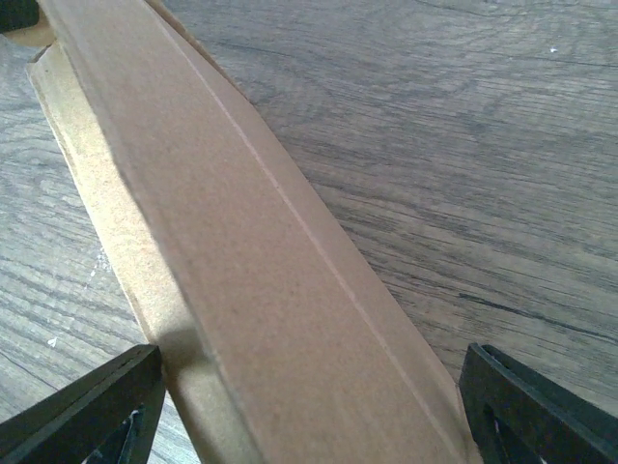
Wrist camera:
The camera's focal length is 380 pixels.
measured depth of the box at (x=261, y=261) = 10.2 cm
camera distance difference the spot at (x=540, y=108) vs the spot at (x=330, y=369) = 6.9 cm
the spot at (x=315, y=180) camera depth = 19.0 cm
